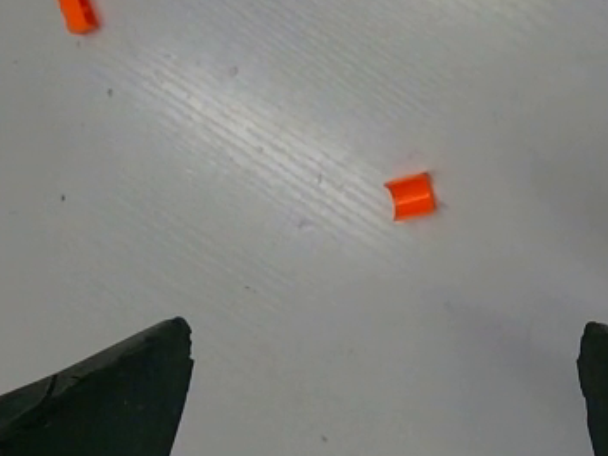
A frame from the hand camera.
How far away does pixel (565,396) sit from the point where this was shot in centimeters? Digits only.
26
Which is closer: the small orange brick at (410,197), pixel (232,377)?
small orange brick at (410,197)
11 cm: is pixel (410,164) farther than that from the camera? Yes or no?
Yes.
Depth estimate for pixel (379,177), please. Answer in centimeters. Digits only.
28
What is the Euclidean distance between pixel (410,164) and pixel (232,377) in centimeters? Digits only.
13
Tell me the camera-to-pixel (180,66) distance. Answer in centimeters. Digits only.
30
